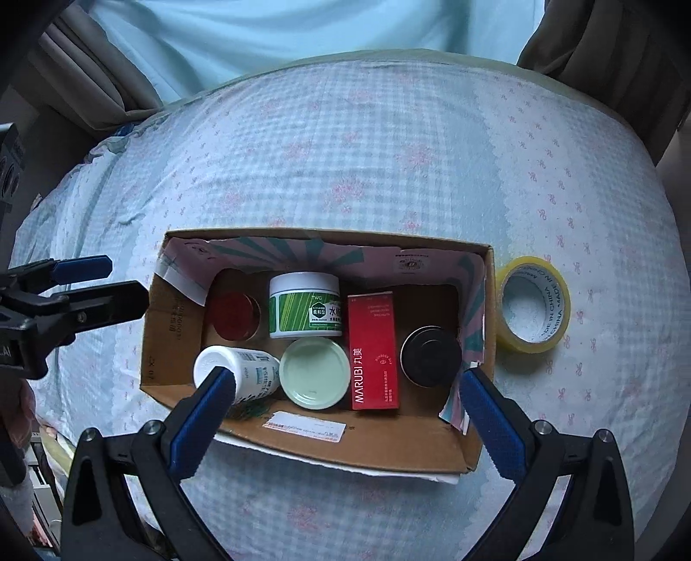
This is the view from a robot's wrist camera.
Taking the camera as the origin, where is the green label? Express it as x, y, z in cm along x right, y down, z forward.

(-3.5, 0.9, 22.5)

If the camera's axes are x right, y down, z forward, what are the coordinates of the white bottle relative to the camera, in cm?

(-7.8, 5.9, 19.3)

Where in 3D space is the yellow tape roll, relative to the camera? Use the camera axes x right, y down, z forward and give the answer in cm.

(21.0, 1.0, 24.2)

